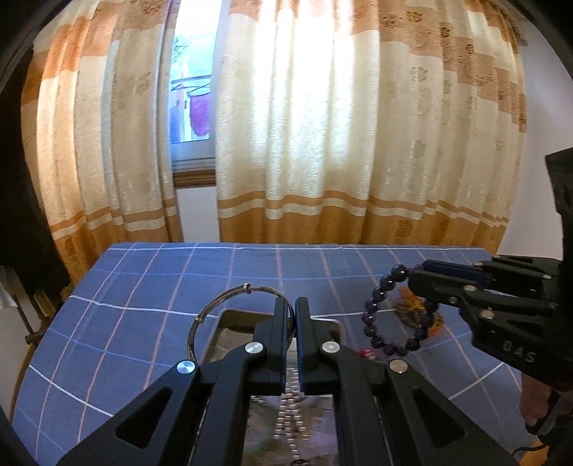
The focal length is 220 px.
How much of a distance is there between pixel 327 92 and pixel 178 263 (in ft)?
2.17

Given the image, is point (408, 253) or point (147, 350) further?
point (408, 253)

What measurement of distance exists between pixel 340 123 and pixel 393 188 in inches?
12.93

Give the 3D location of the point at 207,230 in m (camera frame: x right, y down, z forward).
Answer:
(-0.333, -0.070, 0.865)

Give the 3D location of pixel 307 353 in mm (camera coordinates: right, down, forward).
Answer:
(7, 40, 77)

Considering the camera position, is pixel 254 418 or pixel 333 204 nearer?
pixel 254 418

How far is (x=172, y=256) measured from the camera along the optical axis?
0.42m

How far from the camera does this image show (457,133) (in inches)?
28.72

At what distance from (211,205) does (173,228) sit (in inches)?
6.83

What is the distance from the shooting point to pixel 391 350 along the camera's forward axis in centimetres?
16.5

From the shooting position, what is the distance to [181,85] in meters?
0.97

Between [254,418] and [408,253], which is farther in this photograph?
[408,253]

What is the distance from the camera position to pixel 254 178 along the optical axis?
0.76m

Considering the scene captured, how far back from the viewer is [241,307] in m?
0.32

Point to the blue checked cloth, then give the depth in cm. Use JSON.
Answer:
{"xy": [143, 286], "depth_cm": 33.0}

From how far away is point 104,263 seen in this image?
37.1 centimetres

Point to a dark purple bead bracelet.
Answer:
(390, 315)

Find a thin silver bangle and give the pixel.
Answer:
[229, 304]

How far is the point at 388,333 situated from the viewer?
28.8cm

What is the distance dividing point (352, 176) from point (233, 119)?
470mm
